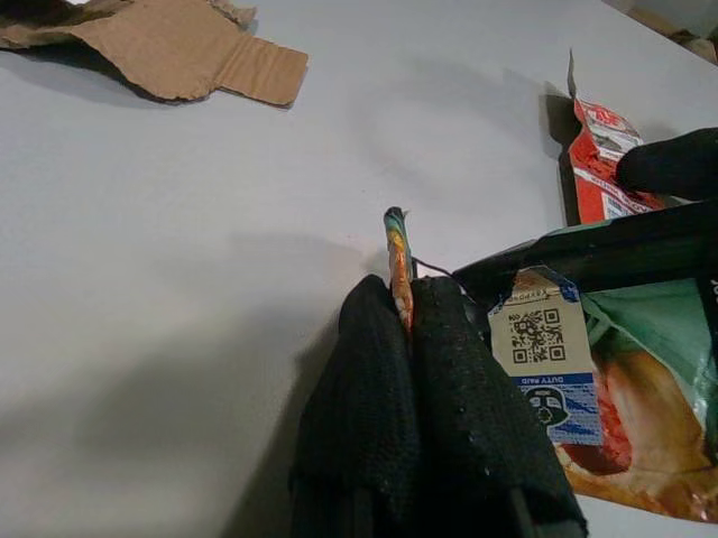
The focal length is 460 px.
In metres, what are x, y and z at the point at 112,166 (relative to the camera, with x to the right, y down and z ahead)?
(-0.066, -0.028, 0.123)

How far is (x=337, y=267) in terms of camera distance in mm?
123

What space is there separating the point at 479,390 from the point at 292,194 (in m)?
0.09

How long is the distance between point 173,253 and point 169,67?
0.08 metres

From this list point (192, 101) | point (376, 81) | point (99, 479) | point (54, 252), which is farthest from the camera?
point (376, 81)

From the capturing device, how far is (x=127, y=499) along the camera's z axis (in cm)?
7.5

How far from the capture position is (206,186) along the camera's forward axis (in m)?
0.13

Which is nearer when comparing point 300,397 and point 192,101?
point 300,397

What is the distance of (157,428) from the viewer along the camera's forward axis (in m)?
0.08

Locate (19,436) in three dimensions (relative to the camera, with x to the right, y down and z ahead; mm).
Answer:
(-57, 29, 77)

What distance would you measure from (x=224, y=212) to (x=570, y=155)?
6.03 inches

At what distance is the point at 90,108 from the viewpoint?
5.33 inches

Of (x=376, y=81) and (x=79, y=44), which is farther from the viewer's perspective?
(x=376, y=81)

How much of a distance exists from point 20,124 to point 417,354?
0.409 feet

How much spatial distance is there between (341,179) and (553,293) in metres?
0.08

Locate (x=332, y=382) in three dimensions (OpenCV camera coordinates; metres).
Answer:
(-0.004, 0.019, 0.073)

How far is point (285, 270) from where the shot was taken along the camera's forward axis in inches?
4.62

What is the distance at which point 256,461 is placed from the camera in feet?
0.28

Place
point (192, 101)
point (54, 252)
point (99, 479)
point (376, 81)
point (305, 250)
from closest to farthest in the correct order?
point (99, 479) → point (54, 252) → point (305, 250) → point (192, 101) → point (376, 81)

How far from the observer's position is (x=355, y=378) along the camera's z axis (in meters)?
0.07

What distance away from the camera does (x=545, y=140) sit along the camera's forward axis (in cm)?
21.6

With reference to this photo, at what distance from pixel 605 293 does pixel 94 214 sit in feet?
0.40
